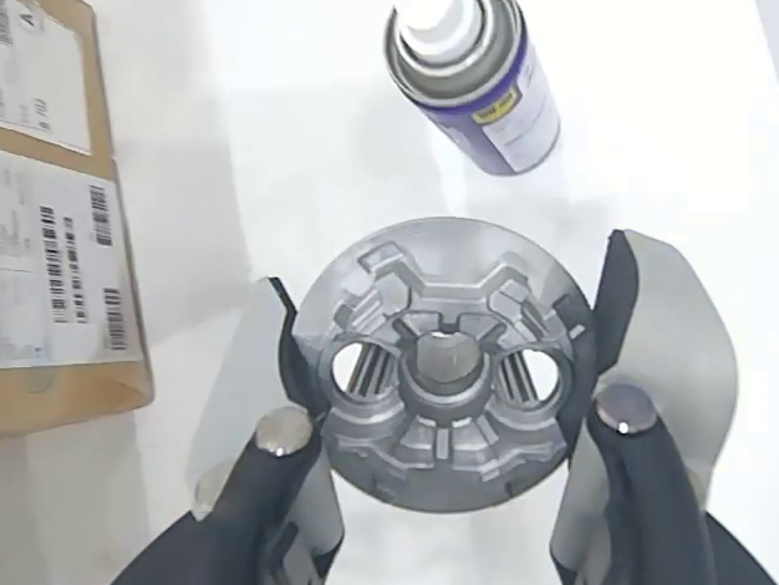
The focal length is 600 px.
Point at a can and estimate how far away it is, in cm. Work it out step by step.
Location: (475, 90)
Edge pixels: (422, 114), (531, 42)
Size in the image = √((531 − 422)² + (114 − 42)²) = 131 px
Physical size ≈ 4.0 cm
Depth = focal length × physical size ÷ size in the image = 600 × 4.0 ÷ 131 = 18.3 cm
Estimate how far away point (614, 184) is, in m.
0.26
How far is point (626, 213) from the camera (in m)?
0.25
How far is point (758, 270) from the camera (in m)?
0.24
